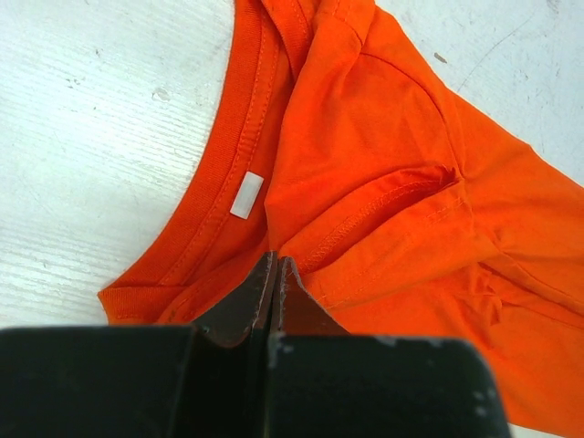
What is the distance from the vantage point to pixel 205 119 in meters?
0.196

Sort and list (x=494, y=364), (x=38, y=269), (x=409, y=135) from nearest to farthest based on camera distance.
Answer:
(x=38, y=269)
(x=409, y=135)
(x=494, y=364)

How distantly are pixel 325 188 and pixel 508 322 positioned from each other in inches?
8.23

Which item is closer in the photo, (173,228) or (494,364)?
(173,228)

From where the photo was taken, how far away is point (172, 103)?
0.189 meters

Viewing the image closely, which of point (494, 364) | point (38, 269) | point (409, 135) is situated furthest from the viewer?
point (494, 364)

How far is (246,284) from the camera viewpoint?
4.20 inches

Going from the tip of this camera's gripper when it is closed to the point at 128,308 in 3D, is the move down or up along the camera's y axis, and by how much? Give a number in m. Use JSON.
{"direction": "down", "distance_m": 0.027}

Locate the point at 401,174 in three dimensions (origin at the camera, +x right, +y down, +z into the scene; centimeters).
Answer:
(6.9, -3.0, 22.0)

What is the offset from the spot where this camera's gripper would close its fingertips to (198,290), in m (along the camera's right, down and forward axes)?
(-0.044, 0.019, 0.041)

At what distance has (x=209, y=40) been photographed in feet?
0.635

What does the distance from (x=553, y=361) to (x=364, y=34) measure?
32.5cm

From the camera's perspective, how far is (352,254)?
0.647 feet

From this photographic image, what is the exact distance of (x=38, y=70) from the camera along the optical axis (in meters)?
0.166

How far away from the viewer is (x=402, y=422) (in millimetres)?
28

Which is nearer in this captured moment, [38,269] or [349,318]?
[38,269]

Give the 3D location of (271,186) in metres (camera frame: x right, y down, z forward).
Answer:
(-0.010, -0.020, 0.196)

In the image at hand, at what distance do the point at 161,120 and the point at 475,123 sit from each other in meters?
0.213

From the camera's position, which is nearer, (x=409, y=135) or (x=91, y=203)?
(x=91, y=203)

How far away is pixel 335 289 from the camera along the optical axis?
0.193 meters

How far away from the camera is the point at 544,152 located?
0.301 meters

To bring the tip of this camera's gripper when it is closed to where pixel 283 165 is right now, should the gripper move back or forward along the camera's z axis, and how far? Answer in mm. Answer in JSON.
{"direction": "forward", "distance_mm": 47}

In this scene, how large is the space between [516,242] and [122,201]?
0.897 feet

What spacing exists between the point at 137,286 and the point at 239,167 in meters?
0.083

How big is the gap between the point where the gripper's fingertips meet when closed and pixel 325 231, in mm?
54

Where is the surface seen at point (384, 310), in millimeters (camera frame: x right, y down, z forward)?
(64, 60, 244)

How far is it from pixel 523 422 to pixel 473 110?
0.897 ft
